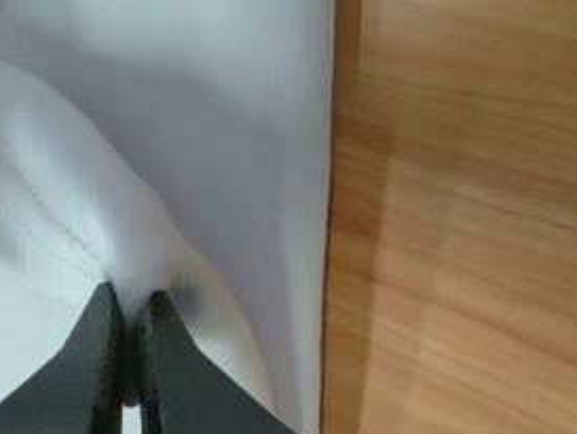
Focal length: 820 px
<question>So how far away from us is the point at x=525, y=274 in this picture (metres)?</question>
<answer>Roughly 0.156 m.</answer>
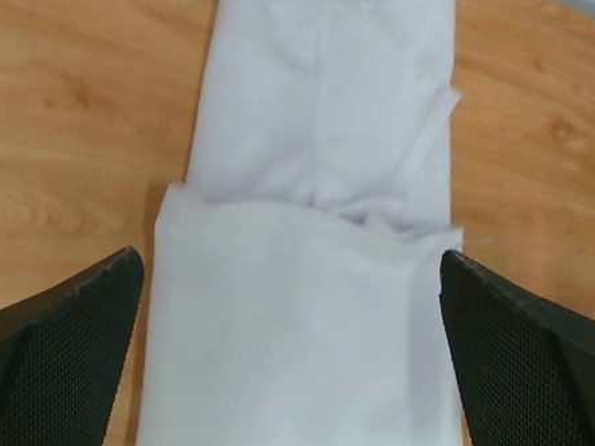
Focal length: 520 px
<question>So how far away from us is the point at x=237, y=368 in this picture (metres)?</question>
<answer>Roughly 0.340 m.</answer>
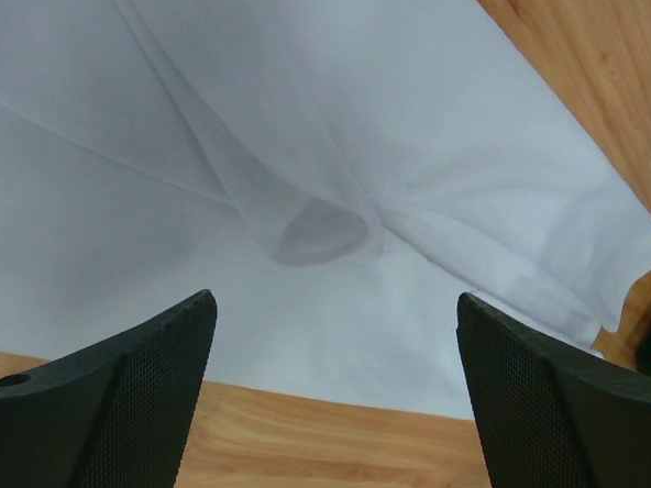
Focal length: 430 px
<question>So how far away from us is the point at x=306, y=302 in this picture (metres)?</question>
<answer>Roughly 0.228 m.</answer>
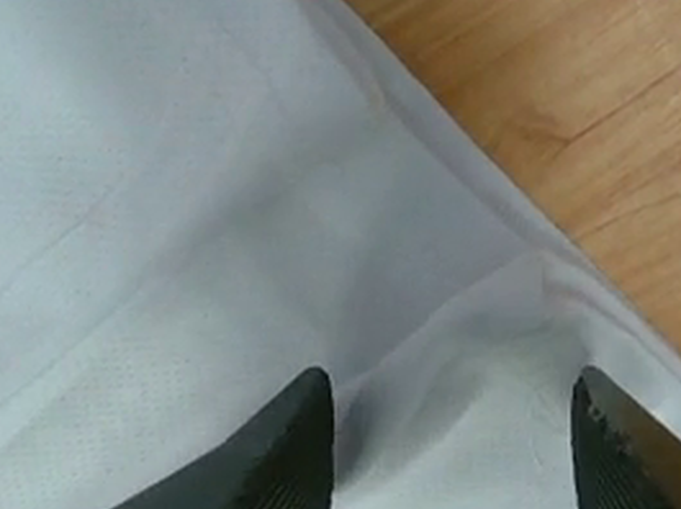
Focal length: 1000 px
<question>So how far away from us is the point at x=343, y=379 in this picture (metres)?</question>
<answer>Roughly 0.157 m.</answer>
